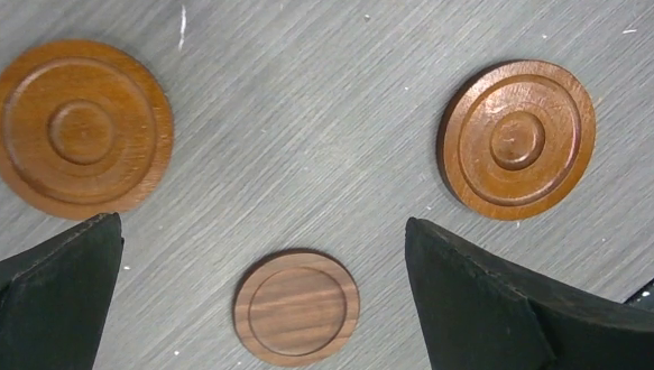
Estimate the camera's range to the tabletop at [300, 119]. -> 31.2 cm.
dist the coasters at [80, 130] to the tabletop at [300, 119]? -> 13.6 cm.
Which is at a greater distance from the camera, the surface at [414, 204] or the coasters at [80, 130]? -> The surface at [414, 204].
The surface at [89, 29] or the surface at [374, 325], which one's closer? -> The surface at [89, 29].
